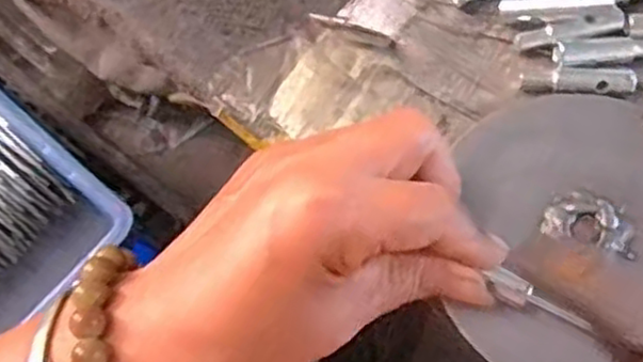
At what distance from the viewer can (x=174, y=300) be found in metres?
0.26

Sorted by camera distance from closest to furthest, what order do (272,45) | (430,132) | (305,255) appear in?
(305,255) → (430,132) → (272,45)

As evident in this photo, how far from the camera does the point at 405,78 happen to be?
13.22 inches

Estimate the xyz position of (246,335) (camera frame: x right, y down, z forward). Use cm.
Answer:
(-2.5, 5.2, 25.2)

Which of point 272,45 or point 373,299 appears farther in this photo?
point 272,45

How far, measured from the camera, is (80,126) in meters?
0.72

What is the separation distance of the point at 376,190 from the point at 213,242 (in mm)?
62

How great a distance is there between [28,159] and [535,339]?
494mm

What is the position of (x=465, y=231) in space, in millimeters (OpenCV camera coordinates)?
(53, 18, 267)

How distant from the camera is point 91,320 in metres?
0.26

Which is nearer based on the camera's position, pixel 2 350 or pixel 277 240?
pixel 277 240

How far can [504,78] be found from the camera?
13.16 inches

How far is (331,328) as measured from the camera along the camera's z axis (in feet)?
0.87

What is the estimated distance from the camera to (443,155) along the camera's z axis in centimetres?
27.5

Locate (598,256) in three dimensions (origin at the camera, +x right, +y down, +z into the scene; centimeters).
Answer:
(11.2, 3.1, 29.1)

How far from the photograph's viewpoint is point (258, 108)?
337mm

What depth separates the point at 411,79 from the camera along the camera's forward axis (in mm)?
335

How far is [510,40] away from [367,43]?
68 millimetres

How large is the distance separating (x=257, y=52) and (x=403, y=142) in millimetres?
112

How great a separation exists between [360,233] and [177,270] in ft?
0.24

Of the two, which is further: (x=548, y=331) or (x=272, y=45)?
(x=272, y=45)

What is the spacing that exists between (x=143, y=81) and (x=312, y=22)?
1.858 feet

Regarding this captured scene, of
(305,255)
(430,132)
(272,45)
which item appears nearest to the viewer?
(305,255)
